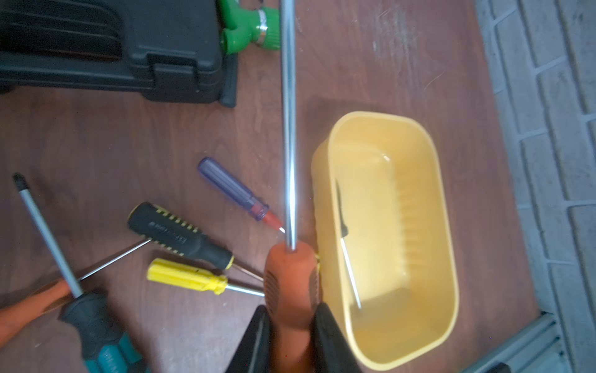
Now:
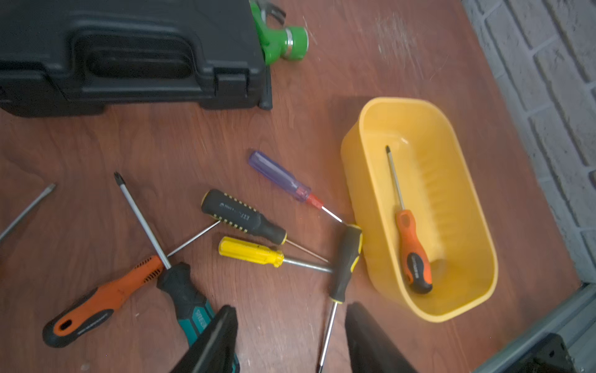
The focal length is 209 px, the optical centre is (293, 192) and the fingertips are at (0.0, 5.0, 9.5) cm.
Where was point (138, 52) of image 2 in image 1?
[51, 20]
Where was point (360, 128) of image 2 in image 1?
[330, 146]
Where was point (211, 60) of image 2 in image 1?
[144, 44]
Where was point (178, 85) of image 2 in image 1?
[103, 70]
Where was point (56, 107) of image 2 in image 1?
out of view
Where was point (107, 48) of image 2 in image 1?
[5, 10]
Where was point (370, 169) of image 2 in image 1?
[333, 194]
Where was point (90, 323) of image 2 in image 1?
out of view
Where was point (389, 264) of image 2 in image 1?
[339, 299]
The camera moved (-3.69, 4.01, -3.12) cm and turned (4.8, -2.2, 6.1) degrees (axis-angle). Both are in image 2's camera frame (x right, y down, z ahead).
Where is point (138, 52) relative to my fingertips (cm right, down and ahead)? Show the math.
In image 1: (51, 20)
Lens distortion: small
Without the rotation = (51, 20) rotated by (-4.8, 2.2, -6.1) degrees = (67, 77)
Parallax in x = 67 - 138 = -71 px
Pixels from centre = 67 - 293 = -226 px
Depth = (focal length · move right - pixels from centre · move ahead) / parallax = (209 · (-3.69) - (-226) · (-3.12)) / (-71) = (-771.21 - 705.12) / (-71) = -1476.33 / (-71) = 20.8 cm
Right of the camera ≈ -15.4 cm
Down from the camera ≈ -13.0 cm
From the fingertips = (right, down, depth) - fingertips = (-15.4, -13.0, 20.8) - (0.0, 5.0, 9.5) = (-15.4, -18.0, 11.3) cm
Between the fingers? no
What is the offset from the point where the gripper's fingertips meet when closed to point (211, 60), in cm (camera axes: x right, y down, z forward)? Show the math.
In image 1: (144, 44)
Lens distortion: small
Without the rotation = (144, 44) rotated by (-4.8, 2.2, -6.1) degrees = (150, 87)
Parallax in x = 150 - 211 = -61 px
Pixels from centre = 150 - 293 = -143 px
Depth = (focal length · move right - pixels from centre · move ahead) / parallax = (209 · (-3.69) - (-143) · (-3.12)) / (-61) = (-771.21 - 446.16) / (-61) = -1217.37 / (-61) = 20.0 cm
Right of the camera ≈ -7.9 cm
Down from the camera ≈ -11.8 cm
From the fingertips = (right, down, depth) - fingertips = (-7.9, -11.8, 20.0) - (0.0, 5.0, 9.5) = (-7.9, -16.8, 10.5) cm
Between the fingers? no
